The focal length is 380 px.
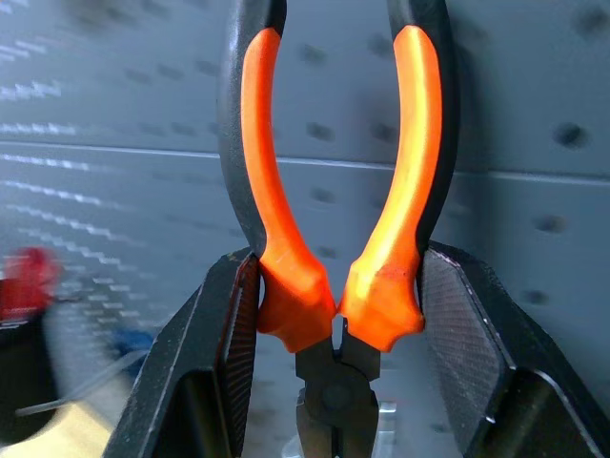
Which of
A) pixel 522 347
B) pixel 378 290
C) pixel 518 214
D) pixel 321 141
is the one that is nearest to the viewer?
pixel 522 347

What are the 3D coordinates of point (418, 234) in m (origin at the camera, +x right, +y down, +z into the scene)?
(0.026, 0.001, 0.083)

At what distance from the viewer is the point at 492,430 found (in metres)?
0.062

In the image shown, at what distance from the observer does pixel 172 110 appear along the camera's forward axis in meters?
0.170

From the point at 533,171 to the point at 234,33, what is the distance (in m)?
0.087

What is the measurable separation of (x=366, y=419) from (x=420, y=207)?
0.056 metres

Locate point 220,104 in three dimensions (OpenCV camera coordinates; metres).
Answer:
(-0.017, -0.026, 0.079)

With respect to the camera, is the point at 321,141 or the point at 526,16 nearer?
the point at 526,16

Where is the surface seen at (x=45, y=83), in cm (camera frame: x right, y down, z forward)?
(-14.5, -8.2, 21.1)

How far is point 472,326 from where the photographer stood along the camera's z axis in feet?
0.219

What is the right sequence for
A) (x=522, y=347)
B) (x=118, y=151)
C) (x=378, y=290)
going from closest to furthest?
(x=522, y=347) < (x=378, y=290) < (x=118, y=151)

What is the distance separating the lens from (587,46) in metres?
0.088

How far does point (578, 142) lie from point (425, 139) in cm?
5.0

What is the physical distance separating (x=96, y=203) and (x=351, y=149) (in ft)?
0.593

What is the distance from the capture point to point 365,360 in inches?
3.57

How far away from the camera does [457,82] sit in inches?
3.21

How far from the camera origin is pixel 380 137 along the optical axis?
0.400 feet

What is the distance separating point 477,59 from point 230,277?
83 millimetres

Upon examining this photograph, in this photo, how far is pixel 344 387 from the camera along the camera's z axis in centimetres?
9.2

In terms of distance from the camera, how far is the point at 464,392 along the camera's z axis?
0.224 feet

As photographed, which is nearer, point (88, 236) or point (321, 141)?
point (321, 141)

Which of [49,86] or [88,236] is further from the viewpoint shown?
[88,236]

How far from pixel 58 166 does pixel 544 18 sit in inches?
10.35
